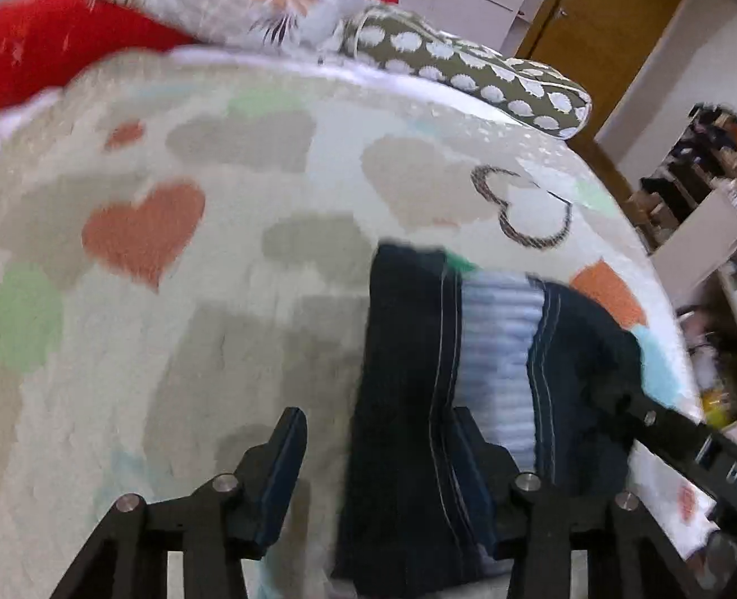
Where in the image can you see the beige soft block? I don't see the beige soft block anywhere in the frame.
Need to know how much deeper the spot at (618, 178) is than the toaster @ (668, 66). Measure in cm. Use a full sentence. I don't see the toaster anywhere in the frame.
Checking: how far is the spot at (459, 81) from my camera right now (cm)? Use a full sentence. The spot at (459, 81) appears at a camera distance of 43.5 centimetres.
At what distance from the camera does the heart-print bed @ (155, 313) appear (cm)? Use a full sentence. Seen from the camera, the heart-print bed @ (155, 313) lies at a depth of 15.6 centimetres.
